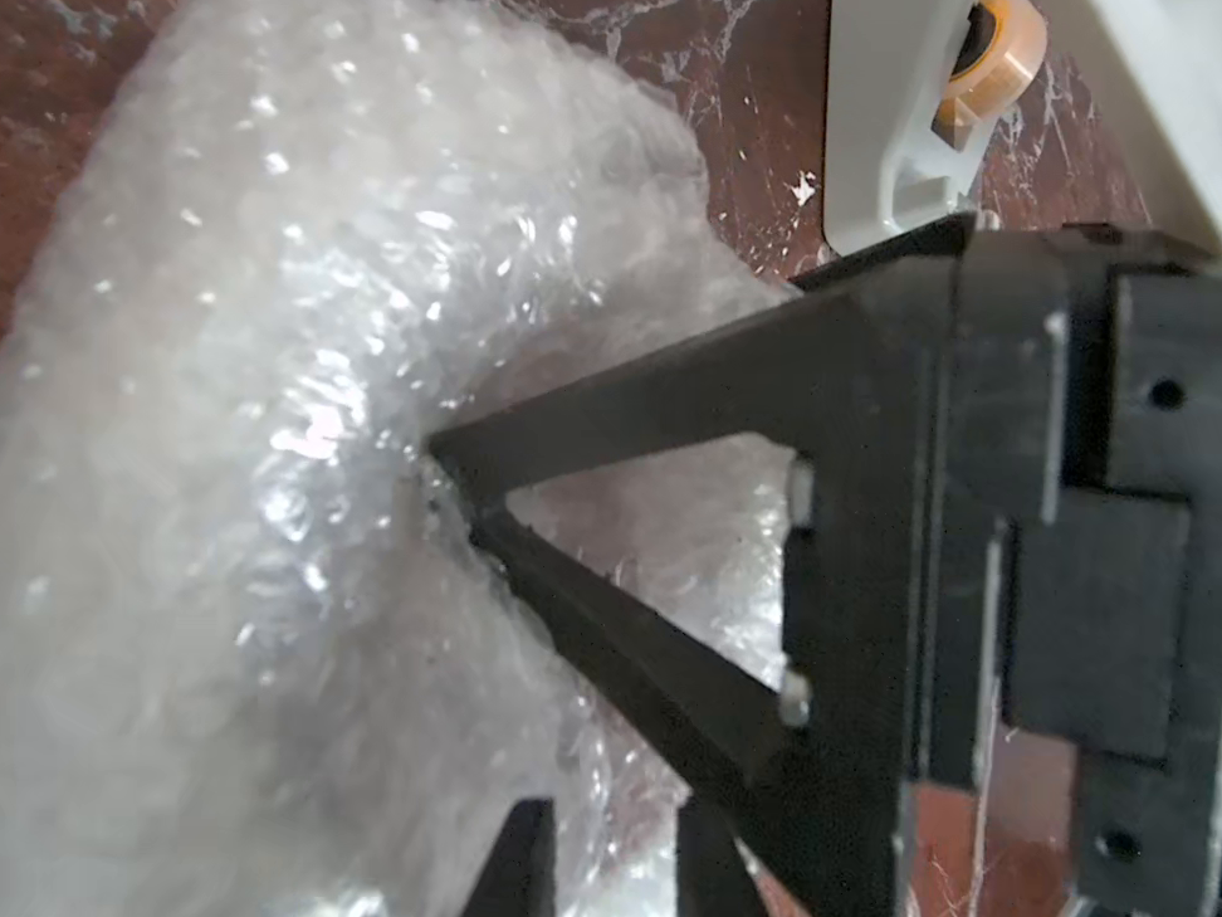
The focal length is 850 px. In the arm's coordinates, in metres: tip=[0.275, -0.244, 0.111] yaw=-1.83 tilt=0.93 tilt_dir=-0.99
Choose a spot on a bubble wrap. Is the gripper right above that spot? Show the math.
Bubble wrap: at (171, 701)
Where the gripper would land: (503, 791)
Gap right in the picture ~ -0.041 m
Gap up in the picture ~ 0.016 m
Picture right, in the arm's axes = (cos(yaw), sin(yaw)) = (cos(-1.83), sin(-1.83)) = (-0.256, -0.967)
Picture up, in the arm's axes = (-sin(yaw), cos(yaw)) = (0.967, -0.256)
Move = gap right * picture right + gap up * picture up = -0.041 * (-0.256, -0.967) + 0.016 * (0.967, -0.256) = (0.026, 0.036) m
Target = tip + move = (0.275, -0.244) + (0.026, 0.036) = (0.301, -0.208) m
Distance to move = sqrt(0.026**2 + 0.036**2) = 0.044 m
Lined up (within 0.02 m)? 0.044 >= 0.02, so no
